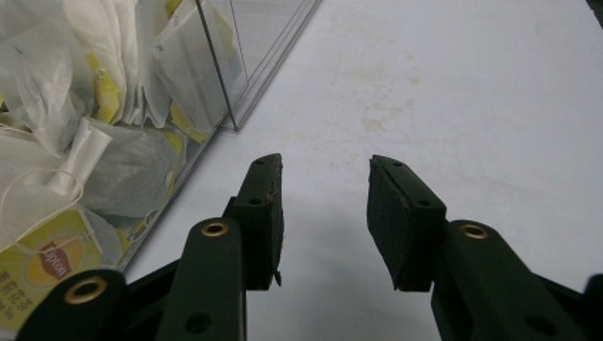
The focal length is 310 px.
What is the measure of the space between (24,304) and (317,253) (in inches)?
3.82

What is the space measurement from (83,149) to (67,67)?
0.028 meters

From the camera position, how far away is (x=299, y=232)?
13.7 cm

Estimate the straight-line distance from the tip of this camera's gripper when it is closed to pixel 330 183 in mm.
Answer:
40

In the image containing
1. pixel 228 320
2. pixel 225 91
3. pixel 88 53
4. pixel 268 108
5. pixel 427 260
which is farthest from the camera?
pixel 268 108

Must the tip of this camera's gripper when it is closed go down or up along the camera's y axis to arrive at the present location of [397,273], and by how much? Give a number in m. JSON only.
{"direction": "down", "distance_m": 0.020}

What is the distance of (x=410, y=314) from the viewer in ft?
0.374

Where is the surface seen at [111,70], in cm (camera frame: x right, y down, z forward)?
(-7.1, -3.8, 11.6)

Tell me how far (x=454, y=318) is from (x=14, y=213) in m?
0.116

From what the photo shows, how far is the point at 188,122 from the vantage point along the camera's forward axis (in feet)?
0.489

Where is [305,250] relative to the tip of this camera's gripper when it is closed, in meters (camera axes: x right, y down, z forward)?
(-0.007, 0.028, 0.020)

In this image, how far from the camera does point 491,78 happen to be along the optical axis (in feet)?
0.634

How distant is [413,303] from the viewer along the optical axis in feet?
0.381

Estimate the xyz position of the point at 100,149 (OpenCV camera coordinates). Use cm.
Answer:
(-6.8, -0.7, 10.4)

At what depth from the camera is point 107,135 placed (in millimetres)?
105

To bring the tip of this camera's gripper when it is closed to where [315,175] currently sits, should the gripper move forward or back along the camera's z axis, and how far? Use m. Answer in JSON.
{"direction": "forward", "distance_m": 0.044}

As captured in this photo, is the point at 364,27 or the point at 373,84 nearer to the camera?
the point at 373,84

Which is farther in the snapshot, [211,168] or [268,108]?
[268,108]

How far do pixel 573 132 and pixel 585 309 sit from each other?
0.483 ft

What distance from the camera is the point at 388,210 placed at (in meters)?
0.086

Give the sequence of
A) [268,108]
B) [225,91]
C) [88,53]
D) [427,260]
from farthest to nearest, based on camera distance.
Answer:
[268,108] > [225,91] > [88,53] > [427,260]

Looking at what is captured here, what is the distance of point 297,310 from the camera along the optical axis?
117 mm

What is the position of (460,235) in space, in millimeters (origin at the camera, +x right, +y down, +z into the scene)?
(35, 14, 69)

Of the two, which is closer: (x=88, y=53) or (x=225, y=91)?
(x=88, y=53)

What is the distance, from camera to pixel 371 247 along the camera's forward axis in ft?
0.429

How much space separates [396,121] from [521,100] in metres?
0.076

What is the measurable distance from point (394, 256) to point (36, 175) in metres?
0.109
